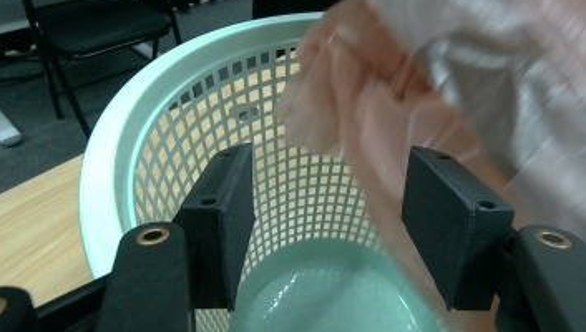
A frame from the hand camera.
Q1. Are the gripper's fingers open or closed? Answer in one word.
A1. Open

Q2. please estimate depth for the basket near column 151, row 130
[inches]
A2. 6.6 in

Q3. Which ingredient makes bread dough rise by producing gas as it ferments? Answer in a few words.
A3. Yeast

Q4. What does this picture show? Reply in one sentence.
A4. A robot gripper's black fingers are over a pale green-blue plastic basket with mesh sides on a wooden surface, with crinkly translucent plastic on the right and a black chair in the background.

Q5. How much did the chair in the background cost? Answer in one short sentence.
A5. The photo can't tell me its price.

